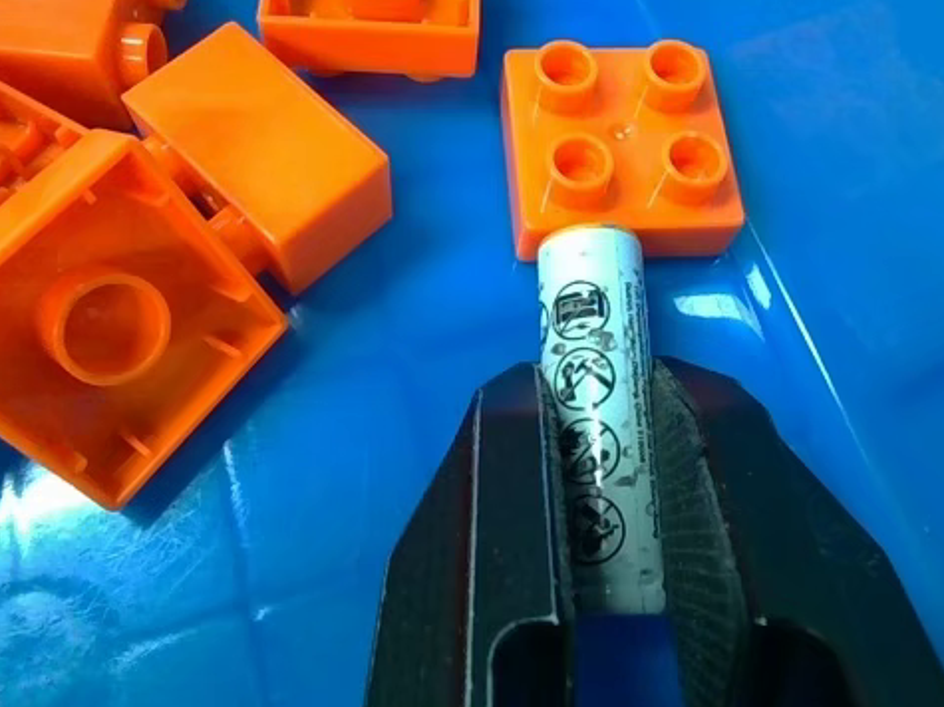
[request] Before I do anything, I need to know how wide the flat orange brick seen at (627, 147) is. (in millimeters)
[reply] 33 mm
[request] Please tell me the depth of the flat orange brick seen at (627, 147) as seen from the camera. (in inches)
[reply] 4.5 in
